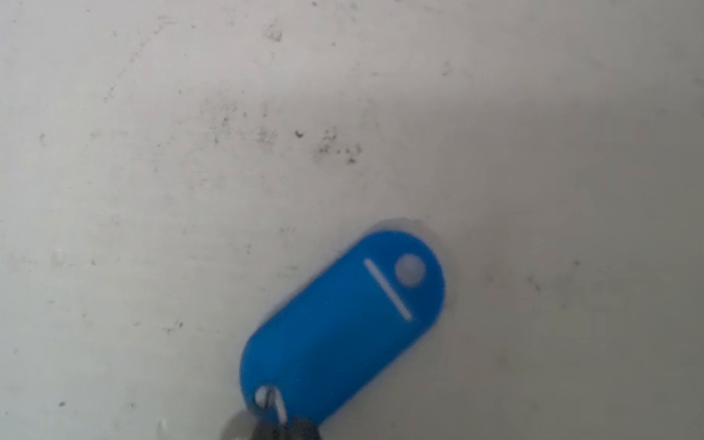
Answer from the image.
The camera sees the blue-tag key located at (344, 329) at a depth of 0.113 meters.
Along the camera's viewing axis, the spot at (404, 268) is 0.113 meters out.
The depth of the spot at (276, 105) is 0.118 meters.
